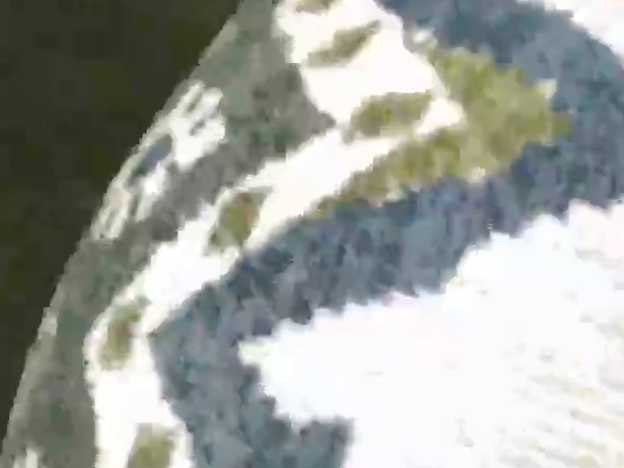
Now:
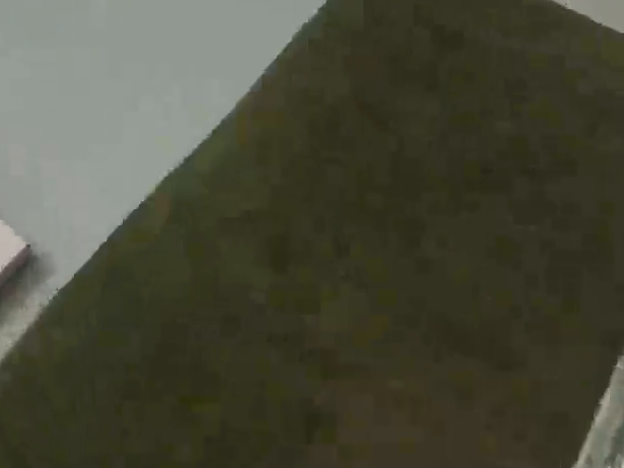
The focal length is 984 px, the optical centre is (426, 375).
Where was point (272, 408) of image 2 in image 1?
out of view
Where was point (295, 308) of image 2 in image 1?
out of view
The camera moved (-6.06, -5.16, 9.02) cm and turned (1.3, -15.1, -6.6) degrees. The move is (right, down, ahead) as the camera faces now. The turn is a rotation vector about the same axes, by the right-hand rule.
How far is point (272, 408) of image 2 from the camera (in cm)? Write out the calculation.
Same point in image 1: out of view, so can't triangulate
Depth ~ 50.0 cm
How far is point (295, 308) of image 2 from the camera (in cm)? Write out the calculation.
Same point in image 1: out of view, so can't triangulate
Depth ~ 53.2 cm
